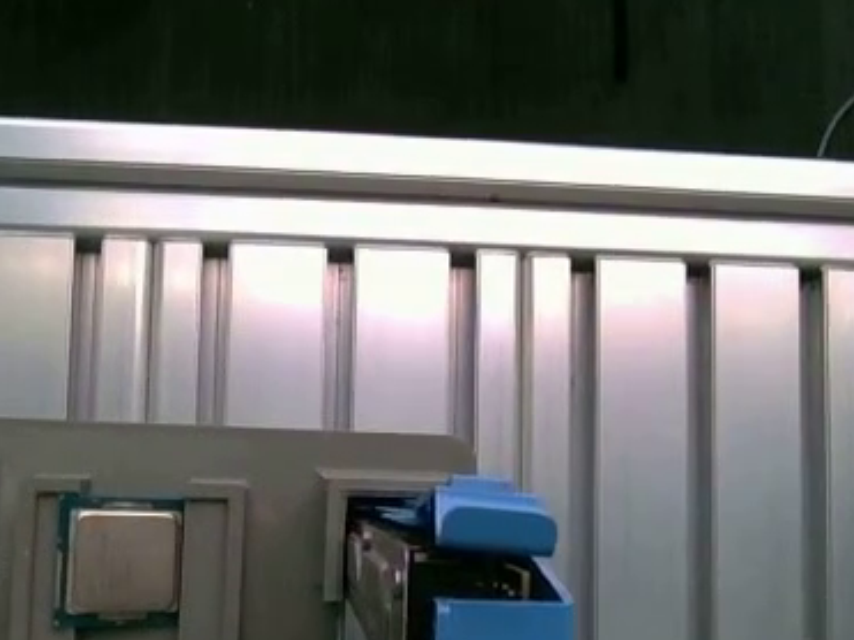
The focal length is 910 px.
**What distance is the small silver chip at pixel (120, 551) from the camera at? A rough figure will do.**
10 in

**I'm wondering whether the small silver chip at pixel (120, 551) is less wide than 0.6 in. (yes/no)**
no

